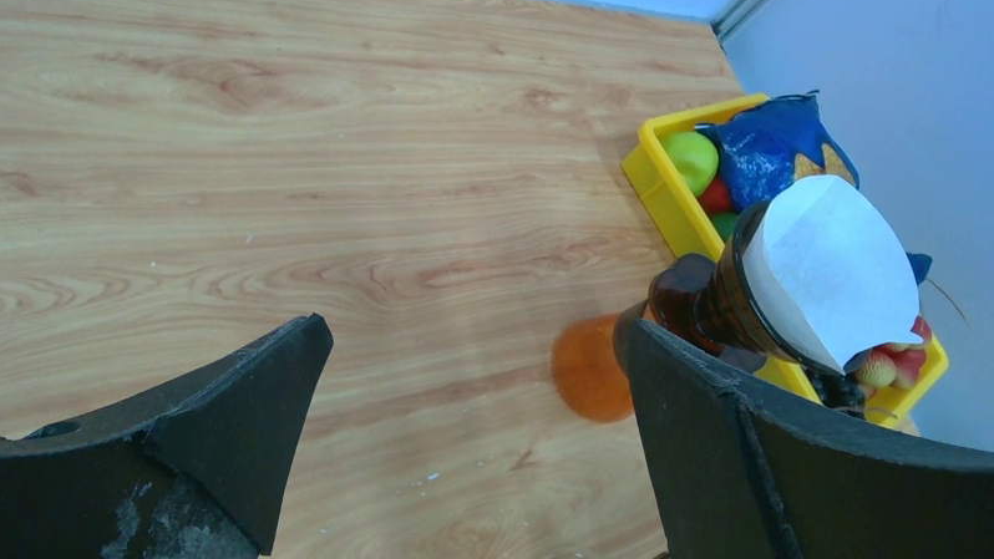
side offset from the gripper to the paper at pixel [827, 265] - right: 7.2 inches
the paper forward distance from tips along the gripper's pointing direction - 3.6 inches
